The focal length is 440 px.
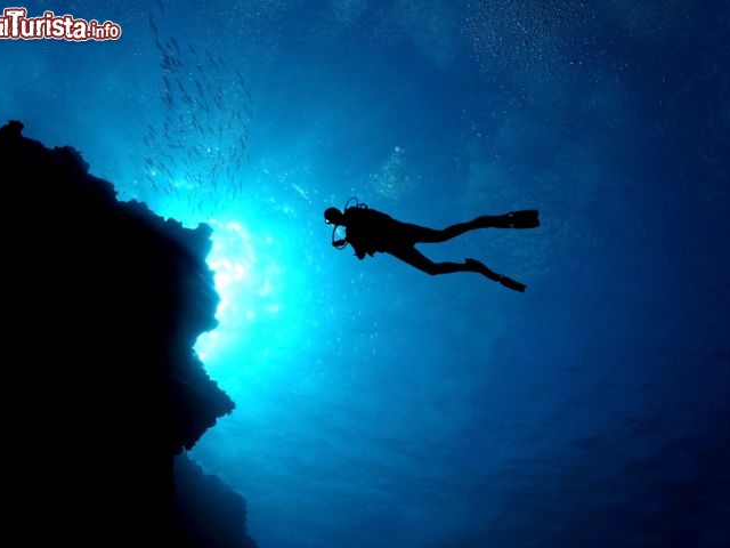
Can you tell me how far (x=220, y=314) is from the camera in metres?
19.2

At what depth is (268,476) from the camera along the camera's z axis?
35818mm

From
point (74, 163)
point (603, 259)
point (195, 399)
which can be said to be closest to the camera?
point (74, 163)

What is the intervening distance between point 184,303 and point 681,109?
46.5 ft

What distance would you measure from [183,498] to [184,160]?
1311cm

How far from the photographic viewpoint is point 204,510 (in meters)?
18.3

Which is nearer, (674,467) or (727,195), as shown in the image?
(727,195)

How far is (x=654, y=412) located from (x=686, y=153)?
15.1m

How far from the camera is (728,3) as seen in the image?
1059cm

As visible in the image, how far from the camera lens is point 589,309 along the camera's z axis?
1830cm

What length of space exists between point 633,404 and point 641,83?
16791 millimetres

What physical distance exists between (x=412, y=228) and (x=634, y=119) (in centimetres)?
1052

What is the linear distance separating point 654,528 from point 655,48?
107 feet

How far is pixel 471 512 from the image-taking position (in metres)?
34.4

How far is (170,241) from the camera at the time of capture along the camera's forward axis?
31.6ft

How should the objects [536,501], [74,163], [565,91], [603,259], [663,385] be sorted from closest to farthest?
[74,163] → [565,91] → [603,259] → [663,385] → [536,501]

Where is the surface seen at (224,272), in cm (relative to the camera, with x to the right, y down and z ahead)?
(-558, -7, 1744)

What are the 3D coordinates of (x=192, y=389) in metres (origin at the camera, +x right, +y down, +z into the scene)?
(-3.97, 2.65, 10.11)

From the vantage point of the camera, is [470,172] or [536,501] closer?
[470,172]

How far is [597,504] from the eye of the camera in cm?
2945

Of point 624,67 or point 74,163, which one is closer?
point 74,163

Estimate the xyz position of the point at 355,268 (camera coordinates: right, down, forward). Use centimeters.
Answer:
(-41, -21, 1767)

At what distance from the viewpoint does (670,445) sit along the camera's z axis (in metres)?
24.3
